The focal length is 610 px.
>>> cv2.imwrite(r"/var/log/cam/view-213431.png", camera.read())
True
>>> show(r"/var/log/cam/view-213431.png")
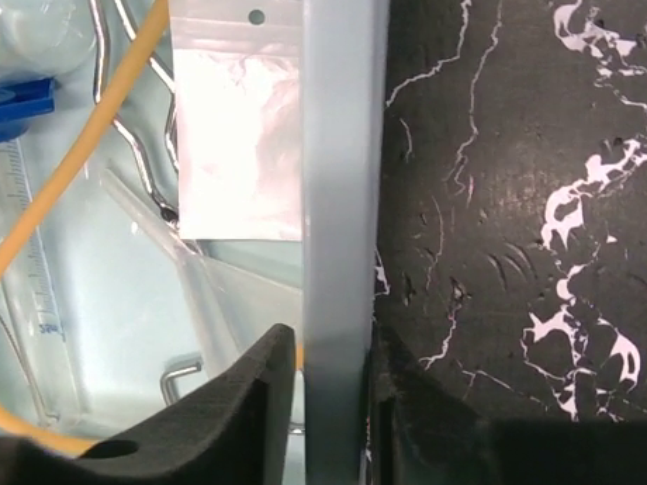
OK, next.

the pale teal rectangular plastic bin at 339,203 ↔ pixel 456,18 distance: 15.0 centimetres
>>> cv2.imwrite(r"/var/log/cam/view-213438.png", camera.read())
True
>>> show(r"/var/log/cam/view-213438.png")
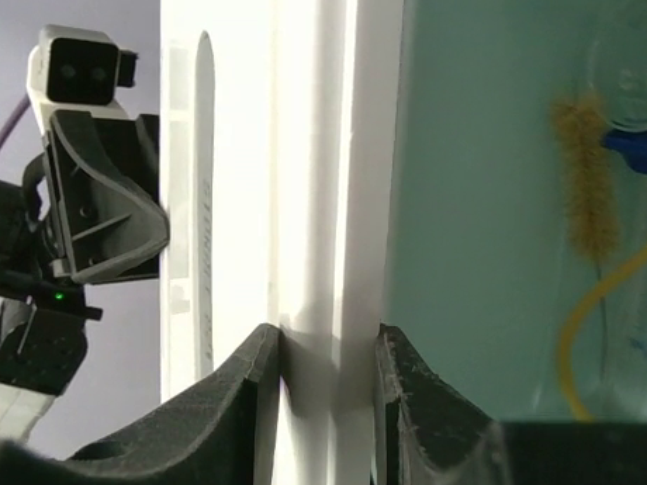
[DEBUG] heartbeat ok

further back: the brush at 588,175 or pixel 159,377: pixel 159,377
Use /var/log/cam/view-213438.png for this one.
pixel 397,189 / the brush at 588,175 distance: 10.0 centimetres
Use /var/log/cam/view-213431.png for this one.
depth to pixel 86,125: 24.2 centimetres
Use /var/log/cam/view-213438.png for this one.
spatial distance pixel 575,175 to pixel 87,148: 26.1 centimetres
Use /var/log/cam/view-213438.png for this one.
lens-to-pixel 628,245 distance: 30.5 centimetres
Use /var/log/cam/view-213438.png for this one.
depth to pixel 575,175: 30.3 centimetres
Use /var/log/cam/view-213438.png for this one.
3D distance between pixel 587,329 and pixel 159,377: 71.7 centimetres
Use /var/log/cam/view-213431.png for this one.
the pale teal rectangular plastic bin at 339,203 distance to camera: 10.2 centimetres
